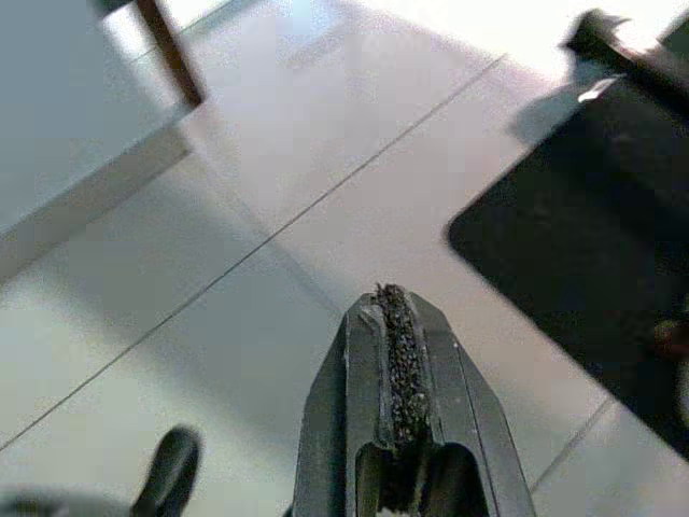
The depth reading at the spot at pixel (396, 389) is 7.4 cm.
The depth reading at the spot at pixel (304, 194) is 84.6 cm.
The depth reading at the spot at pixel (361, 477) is 6.3 cm.
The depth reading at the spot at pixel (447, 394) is 7.4 cm.
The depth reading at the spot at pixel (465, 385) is 7.7 cm.
